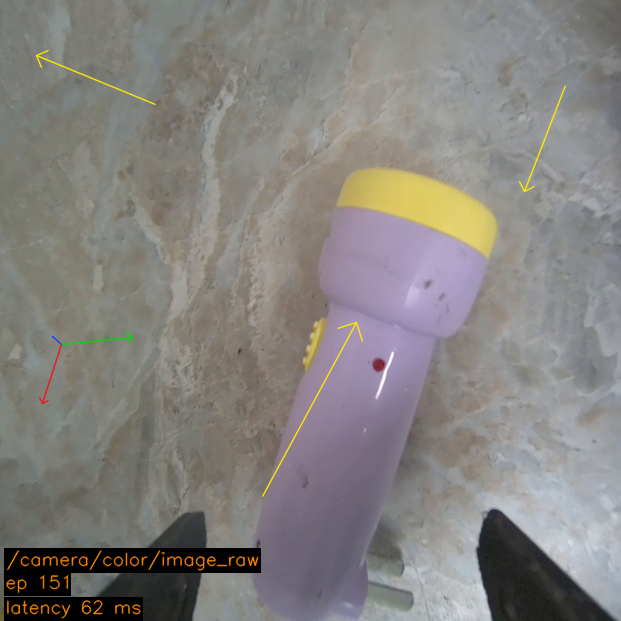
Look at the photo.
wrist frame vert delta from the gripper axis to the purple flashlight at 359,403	Up: 1.2 inches
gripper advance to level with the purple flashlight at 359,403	0.4 inches
